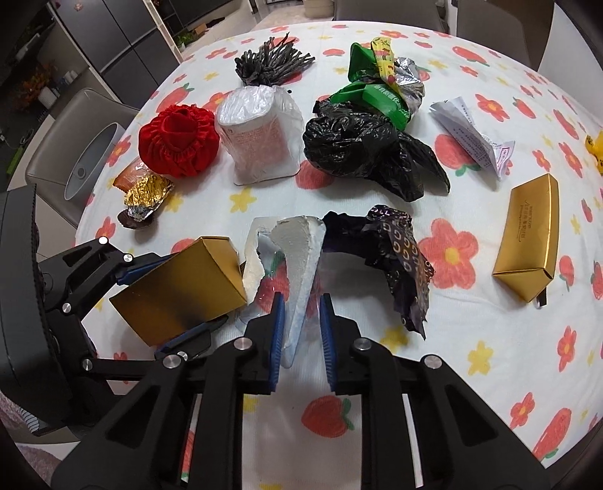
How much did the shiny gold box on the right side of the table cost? The photo can't show what the gold box cost.
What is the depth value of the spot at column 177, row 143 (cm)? 16.8 centimeters.
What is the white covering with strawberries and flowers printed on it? A tablecloth
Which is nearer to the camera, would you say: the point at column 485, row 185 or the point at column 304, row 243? The point at column 304, row 243.
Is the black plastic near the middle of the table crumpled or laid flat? The black plastic is crumpled up.
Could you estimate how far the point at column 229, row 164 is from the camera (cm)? 21.3 centimeters.
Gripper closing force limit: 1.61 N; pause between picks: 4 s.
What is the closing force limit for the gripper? The gripper's closing force limit is 1.61 N.
